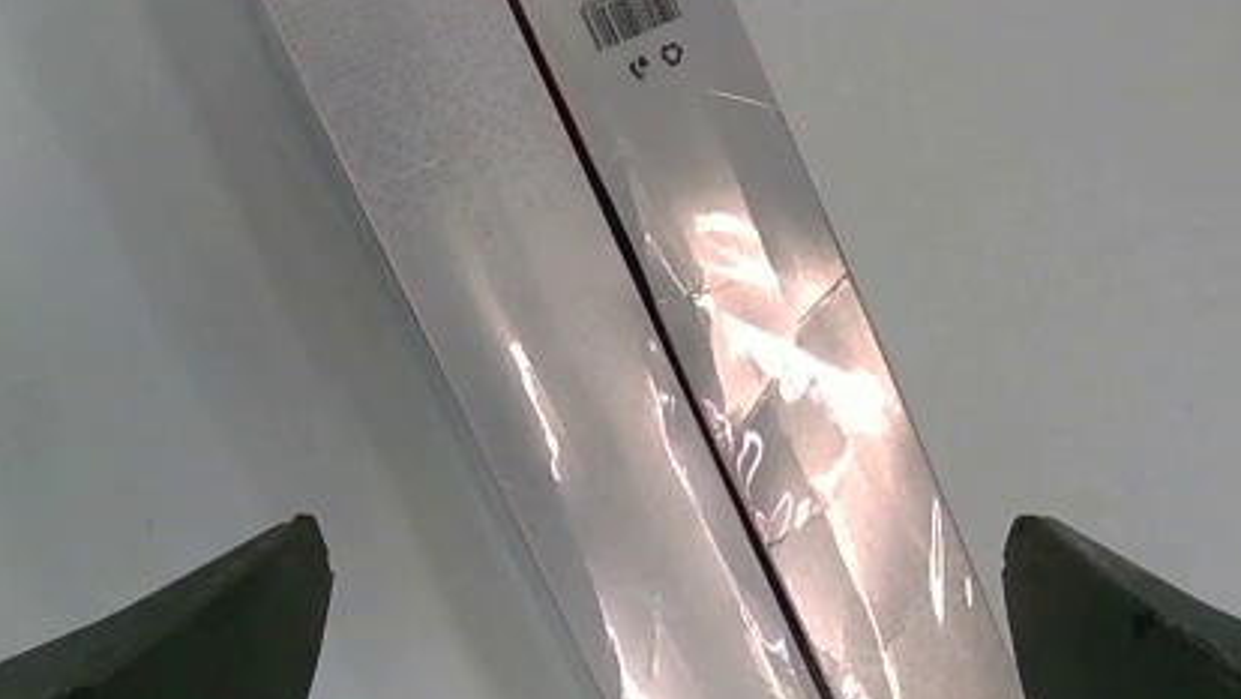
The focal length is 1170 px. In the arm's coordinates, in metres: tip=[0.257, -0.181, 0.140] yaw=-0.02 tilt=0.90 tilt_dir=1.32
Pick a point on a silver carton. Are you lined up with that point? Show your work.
Silver carton: pixel (388, 22)
Where the gripper would land, going straight down: (552, 494)
Gap right in the image: about -0.031 m
Gap up in the image: about 0.086 m
Image right, in the arm's axes = (cos(yaw), sin(yaw)) = (cos(-0.02), sin(-0.02)) = (1.000, -0.020)
Image up, in the arm's axes = (-sin(yaw), cos(yaw)) = (0.020, 1.000)
Move = gap right * image right + gap up * image up = -0.031 * (1.000, -0.020) + 0.086 * (0.020, 1.000) = (-0.029, 0.087) m
Target = tip + move = (0.257, -0.181) + (-0.029, 0.087) = (0.228, -0.094) m
Length of the move = sqrt((-0.029)^2 + 0.087^2) = 0.092 m
Lined up (within 0.02 m)? 0.092 >= 0.02, so no
